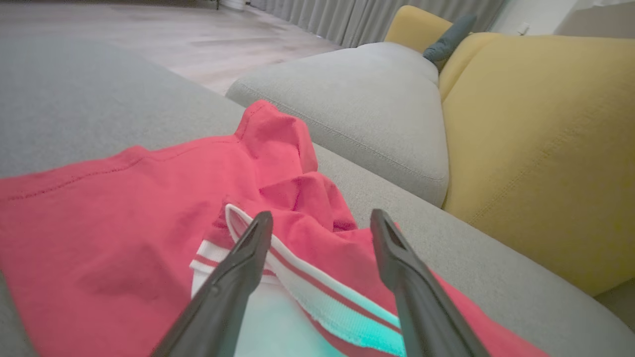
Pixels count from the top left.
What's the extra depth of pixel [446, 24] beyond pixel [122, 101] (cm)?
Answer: 179.6 cm
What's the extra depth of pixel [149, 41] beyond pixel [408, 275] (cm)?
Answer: 131.5 cm
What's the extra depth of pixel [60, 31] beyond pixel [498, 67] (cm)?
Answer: 44.3 cm
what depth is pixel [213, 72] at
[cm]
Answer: 134.6 cm
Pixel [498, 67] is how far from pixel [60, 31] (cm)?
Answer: 196.8 cm
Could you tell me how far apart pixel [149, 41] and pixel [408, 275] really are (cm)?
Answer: 191.5 cm
